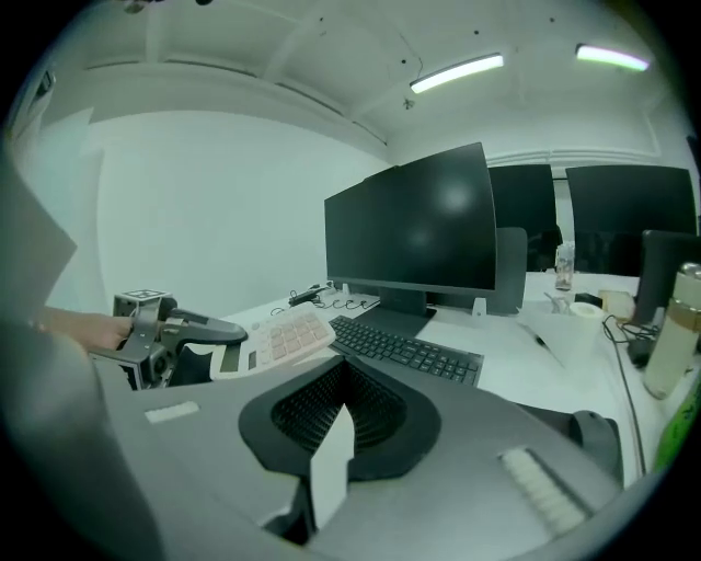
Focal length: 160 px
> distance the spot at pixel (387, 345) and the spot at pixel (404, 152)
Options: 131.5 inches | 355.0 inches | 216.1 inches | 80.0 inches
131.5 inches
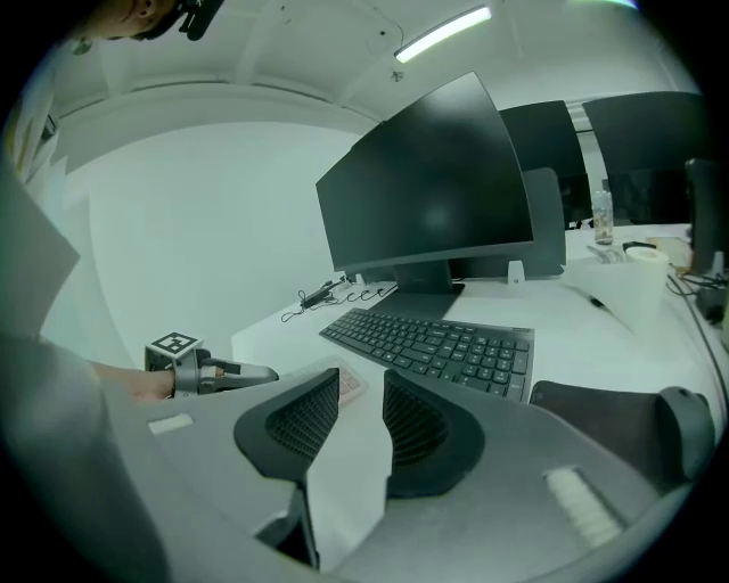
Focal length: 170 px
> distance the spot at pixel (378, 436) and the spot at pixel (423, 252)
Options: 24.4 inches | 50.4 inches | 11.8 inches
11.8 inches
